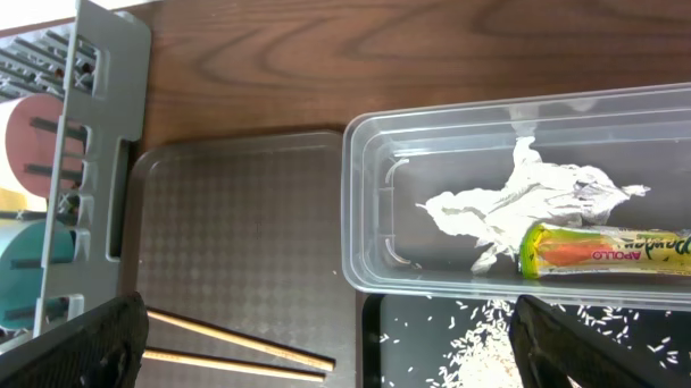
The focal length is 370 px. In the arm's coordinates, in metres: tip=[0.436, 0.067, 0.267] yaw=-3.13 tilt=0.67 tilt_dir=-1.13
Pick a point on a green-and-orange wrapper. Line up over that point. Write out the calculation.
Green-and-orange wrapper: at (563, 250)
Where the gripper would land: (403, 281)
Error right in the image ~ 0.117 m
Error up in the image ~ 0.024 m
Image right, in the arm's axes = (cos(yaw), sin(yaw)) = (cos(-3.13), sin(-3.13)) = (-1.000, -0.012)
Image up, in the arm's axes = (-sin(yaw), cos(yaw)) = (0.012, -1.000)
Move = error right * image right + error up * image up = 0.117 * (-1.000, -0.012) + 0.024 * (0.012, -1.000) = (-0.117, -0.025) m
New position = tip + move = (0.436, 0.067) + (-0.117, -0.025) = (0.319, 0.042) m
Length of the move = sqrt((-0.117)**2 + (-0.025)**2) = 0.120 m
Lined up already (within 0.02 m)? 0.120 >= 0.02, so no
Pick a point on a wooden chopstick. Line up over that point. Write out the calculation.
Wooden chopstick: at (296, 356)
Where the gripper would land: (403, 281)
Error right in the image ~ -0.118 m
Error up in the image ~ -0.084 m
Image right, in the arm's axes = (cos(yaw), sin(yaw)) = (cos(-3.13), sin(-3.13)) = (-1.000, -0.012)
Image up, in the arm's axes = (-sin(yaw), cos(yaw)) = (0.012, -1.000)
Move = error right * image right + error up * image up = -0.118 * (-1.000, -0.012) + (-0.084) * (0.012, -1.000) = (0.117, 0.085) m
New position = tip + move = (0.436, 0.067) + (0.117, 0.085) = (0.553, 0.152) m
Length of the move = sqrt(0.117**2 + 0.085**2) = 0.145 m
Lined up already (within 0.02 m)? 0.145 >= 0.02, so no
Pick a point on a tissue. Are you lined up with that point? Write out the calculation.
Tissue: at (560, 194)
Where the gripper would land: (403, 281)
Error right in the image ~ 0.120 m
Error up in the image ~ 0.068 m
Image right, in the arm's axes = (cos(yaw), sin(yaw)) = (cos(-3.13), sin(-3.13)) = (-1.000, -0.012)
Image up, in the arm's axes = (-sin(yaw), cos(yaw)) = (0.012, -1.000)
Move = error right * image right + error up * image up = 0.120 * (-1.000, -0.012) + 0.068 * (0.012, -1.000) = (-0.119, -0.069) m
New position = tip + move = (0.436, 0.067) + (-0.119, -0.069) = (0.317, -0.002) m
Length of the move = sqrt((-0.119)**2 + (-0.069)**2) = 0.138 m
Lined up (within 0.02 m)? 0.138 >= 0.02, so no
